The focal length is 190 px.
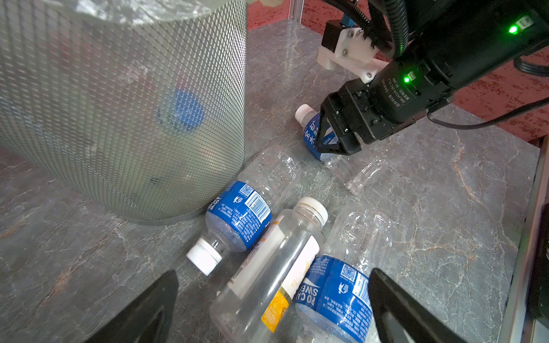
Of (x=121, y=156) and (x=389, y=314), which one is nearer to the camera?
(x=389, y=314)

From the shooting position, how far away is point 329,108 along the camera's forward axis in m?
0.22

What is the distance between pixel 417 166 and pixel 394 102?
208 mm

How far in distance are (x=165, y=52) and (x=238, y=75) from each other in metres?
0.07

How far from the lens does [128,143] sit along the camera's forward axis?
13.3 cm

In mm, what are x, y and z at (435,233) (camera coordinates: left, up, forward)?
(-228, -83, 270)

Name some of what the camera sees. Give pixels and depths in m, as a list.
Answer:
- white-and-yellow-label bottle (267, 247): 0.192 m
- blue-label bottle (237, 217): 0.195 m

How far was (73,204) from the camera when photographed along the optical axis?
25.2 cm

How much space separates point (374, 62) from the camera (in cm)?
21.0

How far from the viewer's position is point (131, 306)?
7.0 centimetres

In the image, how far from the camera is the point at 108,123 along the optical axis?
0.12 m

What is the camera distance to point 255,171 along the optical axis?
0.23 meters

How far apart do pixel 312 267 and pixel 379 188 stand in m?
0.18

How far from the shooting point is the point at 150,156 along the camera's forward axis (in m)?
0.15

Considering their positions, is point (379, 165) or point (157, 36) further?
point (379, 165)

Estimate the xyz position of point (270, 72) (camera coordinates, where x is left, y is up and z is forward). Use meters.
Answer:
(0.005, 0.219, 0.462)

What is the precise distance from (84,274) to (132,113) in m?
0.21

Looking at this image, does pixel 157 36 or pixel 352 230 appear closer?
pixel 157 36
